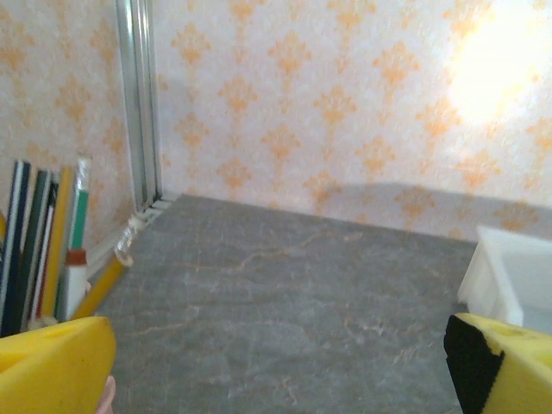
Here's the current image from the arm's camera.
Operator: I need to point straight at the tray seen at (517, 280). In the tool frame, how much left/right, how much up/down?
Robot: right by 10.1in, then down by 6.0in
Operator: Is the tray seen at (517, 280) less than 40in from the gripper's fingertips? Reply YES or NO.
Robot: YES
